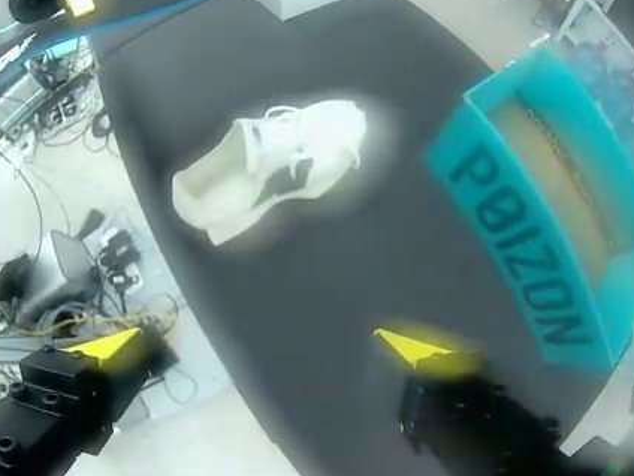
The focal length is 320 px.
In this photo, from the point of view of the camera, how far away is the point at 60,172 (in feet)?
4.070

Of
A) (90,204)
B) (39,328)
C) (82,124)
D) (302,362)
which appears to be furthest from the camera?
(82,124)

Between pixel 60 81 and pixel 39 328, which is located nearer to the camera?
pixel 39 328

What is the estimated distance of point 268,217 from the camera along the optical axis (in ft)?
1.418

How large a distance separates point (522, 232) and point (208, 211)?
0.398 meters

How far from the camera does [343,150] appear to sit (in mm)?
410

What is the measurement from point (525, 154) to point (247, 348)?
0.564 metres

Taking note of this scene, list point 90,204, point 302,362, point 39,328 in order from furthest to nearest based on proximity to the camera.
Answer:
point 90,204 > point 39,328 > point 302,362

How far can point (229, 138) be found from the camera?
35.5 cm

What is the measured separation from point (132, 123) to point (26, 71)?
63.82 inches

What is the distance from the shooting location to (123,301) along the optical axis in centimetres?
99.6

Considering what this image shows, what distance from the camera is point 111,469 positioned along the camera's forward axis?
3.024ft

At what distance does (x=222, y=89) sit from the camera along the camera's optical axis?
481mm

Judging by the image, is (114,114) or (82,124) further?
(82,124)

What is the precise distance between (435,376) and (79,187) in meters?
1.676

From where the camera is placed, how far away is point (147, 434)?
3.210 feet

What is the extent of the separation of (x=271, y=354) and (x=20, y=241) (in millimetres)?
1698

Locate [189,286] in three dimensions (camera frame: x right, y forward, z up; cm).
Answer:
(-17.4, 40.6, -6.9)

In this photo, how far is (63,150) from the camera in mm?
1271

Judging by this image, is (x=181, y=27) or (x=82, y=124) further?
(x=82, y=124)

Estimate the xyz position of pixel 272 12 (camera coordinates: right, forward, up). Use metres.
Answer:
(-0.072, 0.532, 0.466)

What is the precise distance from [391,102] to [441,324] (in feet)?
1.157

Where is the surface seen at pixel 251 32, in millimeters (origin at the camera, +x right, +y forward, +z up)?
(-113, 518, 405)
